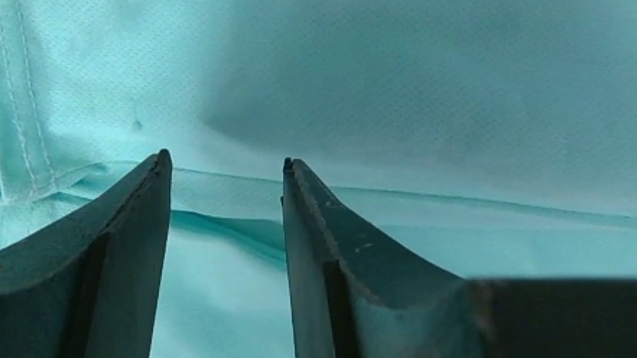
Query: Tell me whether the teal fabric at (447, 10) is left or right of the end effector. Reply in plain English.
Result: Aligning the TCP with the teal fabric at (447, 10) requires a shift to the right.
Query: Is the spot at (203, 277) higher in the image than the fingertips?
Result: No.
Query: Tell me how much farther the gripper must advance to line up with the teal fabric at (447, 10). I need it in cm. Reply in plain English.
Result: Projected onto the approach axis, the distance from the fingertips to the teal fabric at (447, 10) comes to 3.9 cm.
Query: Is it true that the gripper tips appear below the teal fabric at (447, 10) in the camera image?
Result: Yes.
